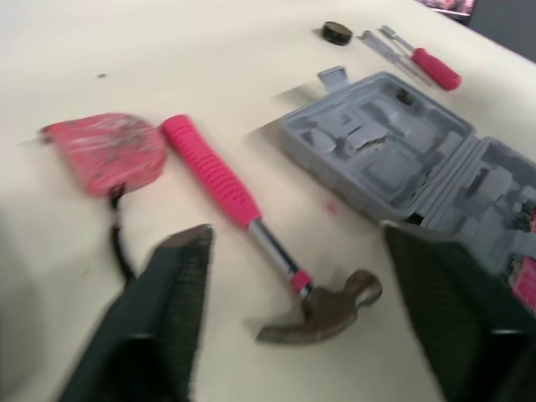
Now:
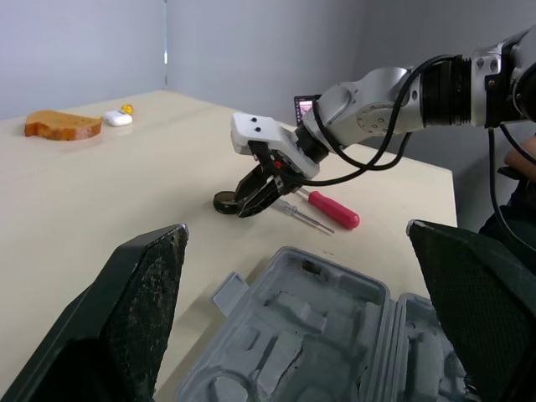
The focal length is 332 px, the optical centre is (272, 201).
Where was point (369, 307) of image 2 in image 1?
[453, 134]
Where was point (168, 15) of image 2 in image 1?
out of view
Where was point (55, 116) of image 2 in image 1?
out of view
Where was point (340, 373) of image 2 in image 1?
[413, 164]
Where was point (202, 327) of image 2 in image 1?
[302, 103]
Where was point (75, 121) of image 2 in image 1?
out of view
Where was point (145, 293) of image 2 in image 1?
on the gripper
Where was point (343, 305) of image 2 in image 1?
[428, 129]
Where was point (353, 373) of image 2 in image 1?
[425, 167]
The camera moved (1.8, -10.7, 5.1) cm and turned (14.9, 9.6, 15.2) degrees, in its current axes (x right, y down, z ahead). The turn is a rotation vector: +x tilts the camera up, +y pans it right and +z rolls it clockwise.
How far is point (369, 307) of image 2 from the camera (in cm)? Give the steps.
In image 1: (453, 134)
Lens distortion: small
With the camera's turn undone = (453, 134) rotated by (-14.9, -9.6, -15.2) degrees = (372, 188)
Parallax in y = 188 - 307 = -119 px
Pixels from centre = 188 - 201 = -13 px
Depth = (focal length * move down - pixels from centre * move ahead) / parallax = (332 * (-10.7) - (-13) * 5.1) / (-119) = (-3552.4 - (-66.3)) / (-119) = -3486.1 / (-119) = 29.3 cm
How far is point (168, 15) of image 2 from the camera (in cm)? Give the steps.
In image 1: out of view, so can't triangulate
Depth by eye: about 90.4 cm
